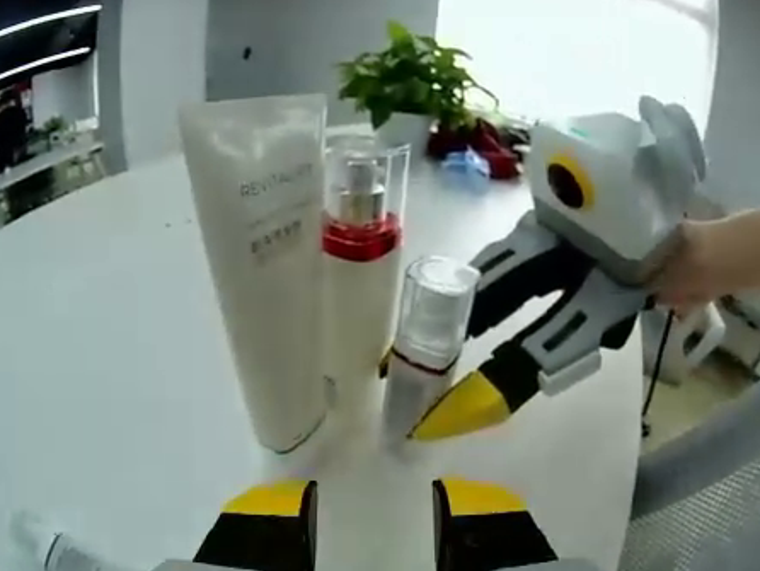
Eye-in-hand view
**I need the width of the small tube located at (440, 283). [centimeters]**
2.9 cm

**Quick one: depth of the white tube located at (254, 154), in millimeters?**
92 mm

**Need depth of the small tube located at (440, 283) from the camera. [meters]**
0.141 m

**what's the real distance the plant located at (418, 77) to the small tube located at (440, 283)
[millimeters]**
838 mm

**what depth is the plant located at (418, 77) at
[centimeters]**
72.2 cm

